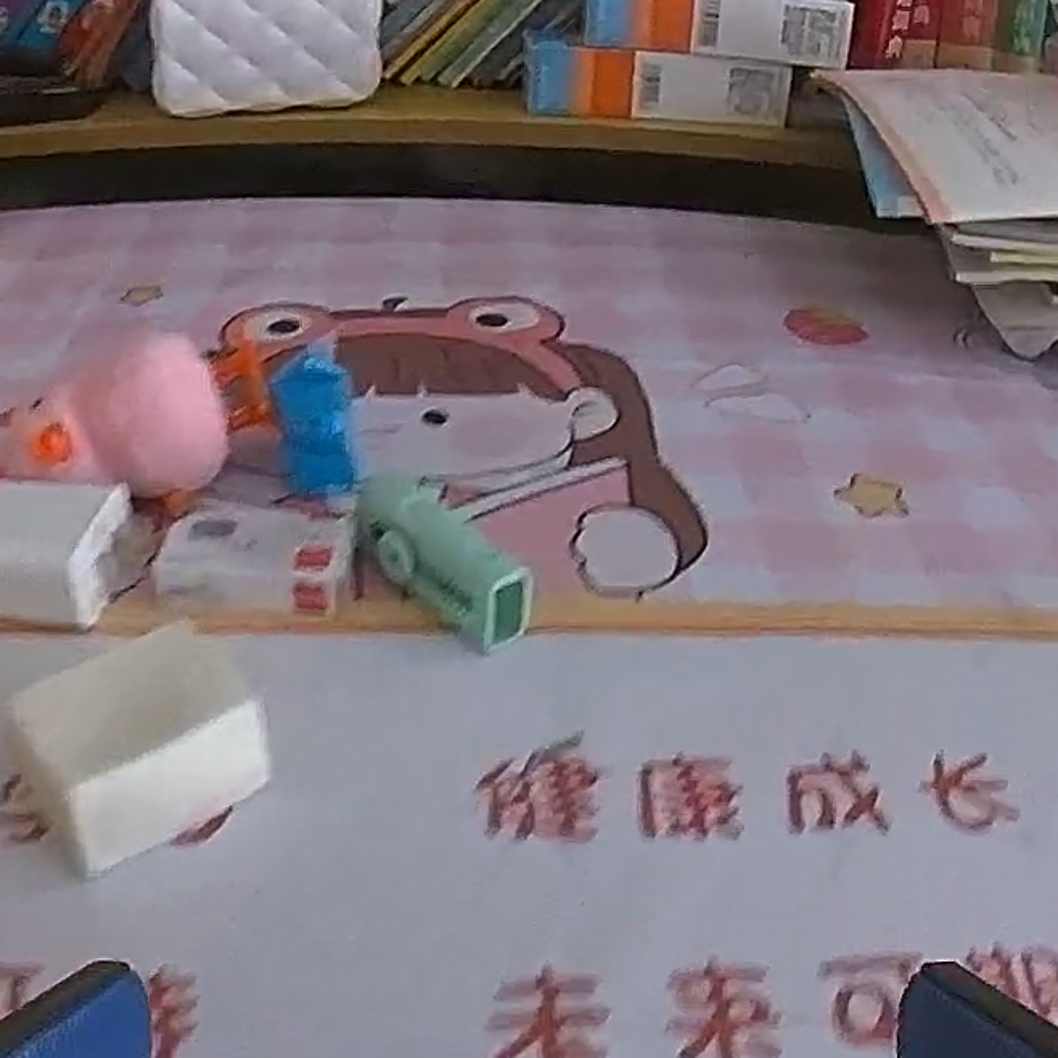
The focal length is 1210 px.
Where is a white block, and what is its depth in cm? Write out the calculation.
Pixel: (137, 742)
Endpoints: (36, 795), (246, 690)
Span in the image = sqrt((246 - 36)^2 + (795 - 690)^2) = 235 px
Real span ≈ 5.4 cm
Depth = focal length * real span / span in the image = 1210 * 5.4 / 235 = 27.8 cm
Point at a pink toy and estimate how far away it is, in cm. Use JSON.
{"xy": [145, 422], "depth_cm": 34.6}
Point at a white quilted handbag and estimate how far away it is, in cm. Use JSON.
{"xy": [288, 31], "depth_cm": 56.2}
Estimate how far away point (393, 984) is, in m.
0.249
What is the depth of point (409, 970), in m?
0.252
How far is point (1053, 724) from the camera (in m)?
0.317
